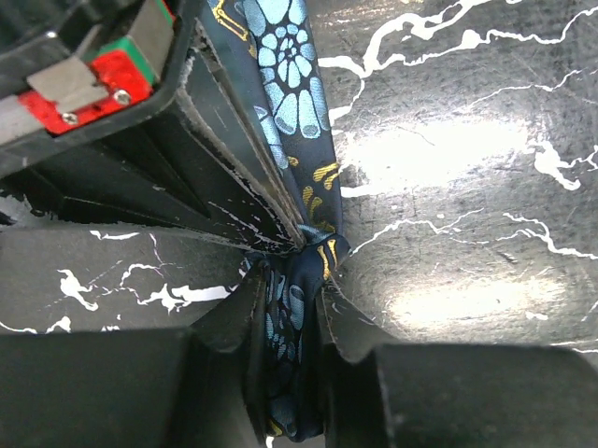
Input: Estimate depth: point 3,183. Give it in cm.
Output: 8.8 centimeters
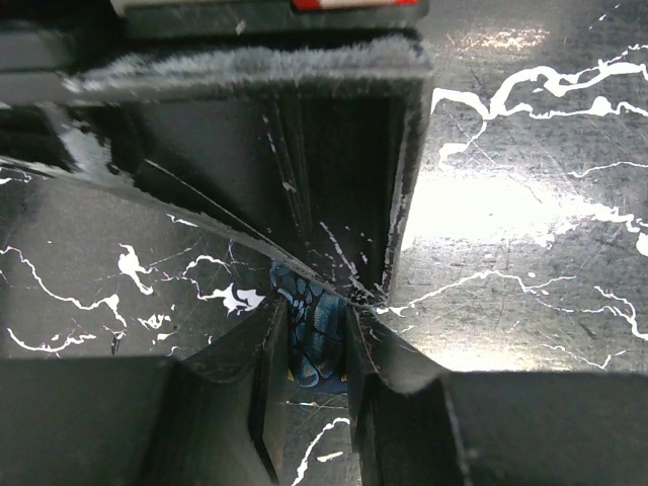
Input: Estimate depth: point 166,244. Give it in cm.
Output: 16.5 centimeters
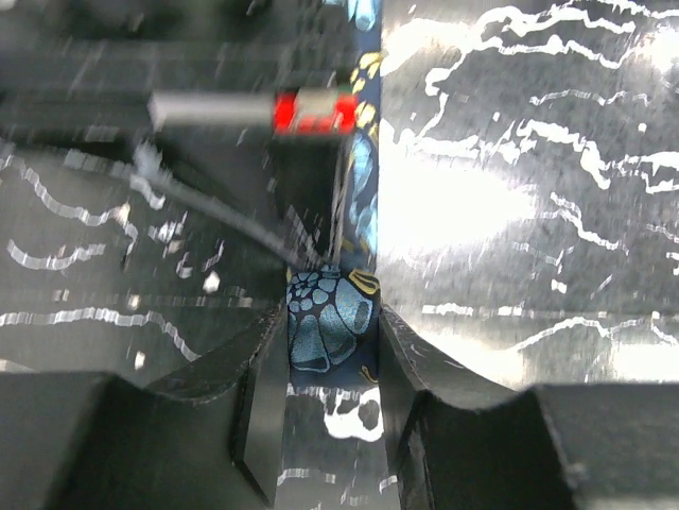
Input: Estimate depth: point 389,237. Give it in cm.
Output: 19.3 centimeters
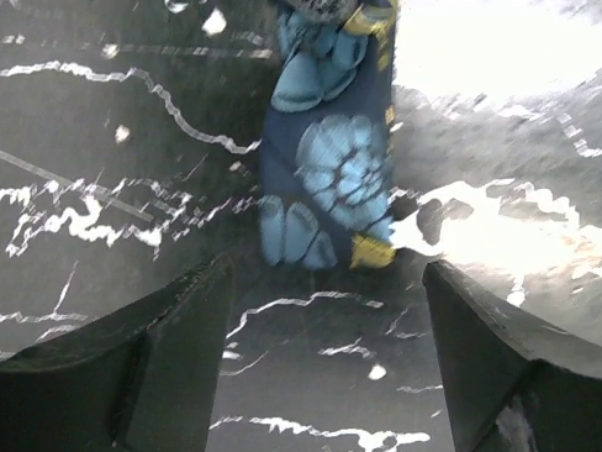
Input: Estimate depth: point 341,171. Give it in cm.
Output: 15.8 centimeters
